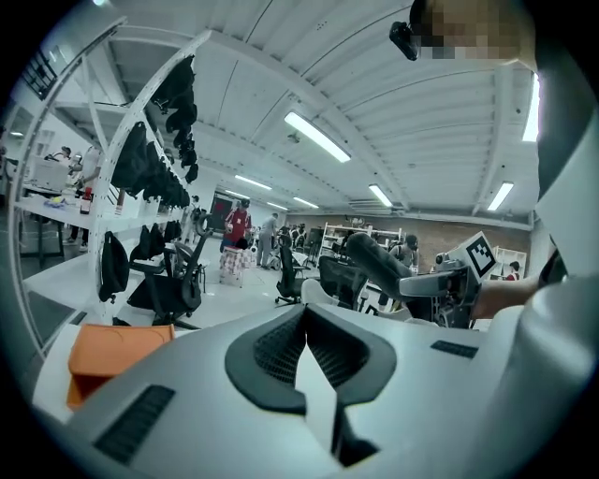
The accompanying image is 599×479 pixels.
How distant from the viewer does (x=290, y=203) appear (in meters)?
5.04

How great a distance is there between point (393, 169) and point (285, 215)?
401.8 cm

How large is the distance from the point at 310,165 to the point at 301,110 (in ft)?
5.50

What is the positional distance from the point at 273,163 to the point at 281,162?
0.821 ft

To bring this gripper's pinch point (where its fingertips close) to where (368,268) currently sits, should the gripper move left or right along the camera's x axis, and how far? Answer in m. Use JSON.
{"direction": "right", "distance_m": 0.104}

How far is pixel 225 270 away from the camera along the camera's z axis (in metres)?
2.20

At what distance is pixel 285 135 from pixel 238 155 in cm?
175.1

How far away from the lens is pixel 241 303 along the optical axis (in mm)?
1886

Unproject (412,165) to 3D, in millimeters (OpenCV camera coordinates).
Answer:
(2147, -1363, 2150)

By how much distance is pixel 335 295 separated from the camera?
1432 millimetres

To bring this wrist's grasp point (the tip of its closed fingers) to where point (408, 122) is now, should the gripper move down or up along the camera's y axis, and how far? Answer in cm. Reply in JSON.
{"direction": "up", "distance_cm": 159.1}

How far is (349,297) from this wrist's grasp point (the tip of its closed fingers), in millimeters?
1462

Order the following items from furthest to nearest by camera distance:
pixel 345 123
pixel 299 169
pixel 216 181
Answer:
pixel 216 181 → pixel 299 169 → pixel 345 123

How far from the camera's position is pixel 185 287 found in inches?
33.40

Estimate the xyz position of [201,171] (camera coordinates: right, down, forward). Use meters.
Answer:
(-3.285, -2.109, 3.869)

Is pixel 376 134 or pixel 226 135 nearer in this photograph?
pixel 376 134

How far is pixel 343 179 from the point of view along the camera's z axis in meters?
3.64

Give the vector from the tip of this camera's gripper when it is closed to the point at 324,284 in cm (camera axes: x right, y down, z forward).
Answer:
(24.6, 49.4, 138.9)

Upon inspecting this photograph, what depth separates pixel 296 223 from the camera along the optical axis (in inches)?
210.36

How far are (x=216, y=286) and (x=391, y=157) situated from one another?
3.92 m

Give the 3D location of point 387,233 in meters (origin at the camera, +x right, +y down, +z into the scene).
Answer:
(2.741, -0.062, 4.064)

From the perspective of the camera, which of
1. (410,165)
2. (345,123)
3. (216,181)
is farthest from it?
(216,181)

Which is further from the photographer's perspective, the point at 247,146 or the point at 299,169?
the point at 299,169

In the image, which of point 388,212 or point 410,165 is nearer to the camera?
point 410,165

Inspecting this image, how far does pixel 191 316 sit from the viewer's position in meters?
1.23

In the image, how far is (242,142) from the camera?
261.5cm

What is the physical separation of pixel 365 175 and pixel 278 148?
2.12m
